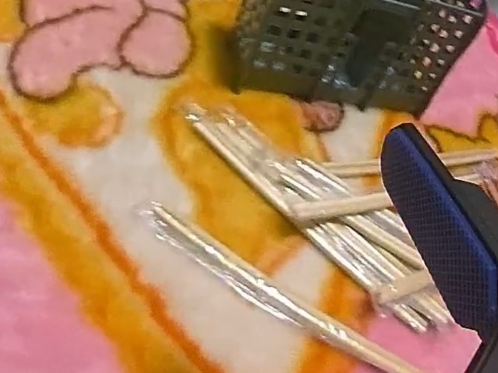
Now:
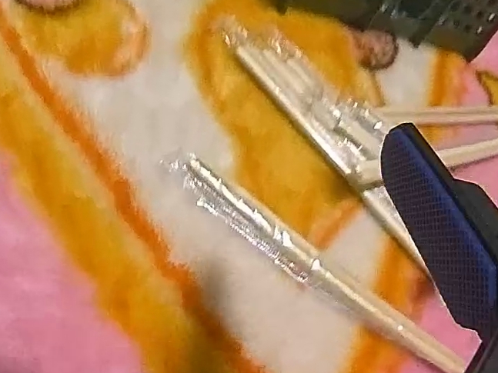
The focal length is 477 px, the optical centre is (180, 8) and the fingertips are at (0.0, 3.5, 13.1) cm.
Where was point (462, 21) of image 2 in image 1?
[404, 83]
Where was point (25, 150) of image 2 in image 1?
[26, 200]
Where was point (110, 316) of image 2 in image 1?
[92, 320]
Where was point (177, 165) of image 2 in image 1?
[145, 211]
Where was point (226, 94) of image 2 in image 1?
[186, 158]
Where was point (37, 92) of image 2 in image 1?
[35, 160]
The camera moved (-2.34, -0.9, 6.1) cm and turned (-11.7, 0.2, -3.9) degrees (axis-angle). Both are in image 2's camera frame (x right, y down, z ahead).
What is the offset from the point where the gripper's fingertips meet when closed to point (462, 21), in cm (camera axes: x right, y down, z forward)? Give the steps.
Same point in image 1: (404, 83)
Lens distortion: too large to triangulate
Depth by eye ≈ 29.1 cm
Right of the camera ≈ 19.8 cm
Down from the camera ≈ 0.9 cm
From the fingertips = (right, down, depth) - fingertips = (19.8, 0.9, 29.1) - (0.0, 3.5, 13.1) = (19.8, -2.6, 16.0) cm
Would the fingertips close on that exact spot? no
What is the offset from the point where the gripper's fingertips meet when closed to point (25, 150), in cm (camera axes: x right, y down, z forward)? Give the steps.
Same point in image 1: (26, 200)
Lens distortion: too large to triangulate
Depth by eye ≈ 17.4 cm
Right of the camera ≈ -6.1 cm
Down from the camera ≈ 5.6 cm
From the fingertips = (right, down, depth) - fingertips = (-6.1, 5.6, 17.4) - (0.0, 3.5, 13.1) = (-6.1, 2.1, 4.3) cm
Would the fingertips close on that exact spot? no
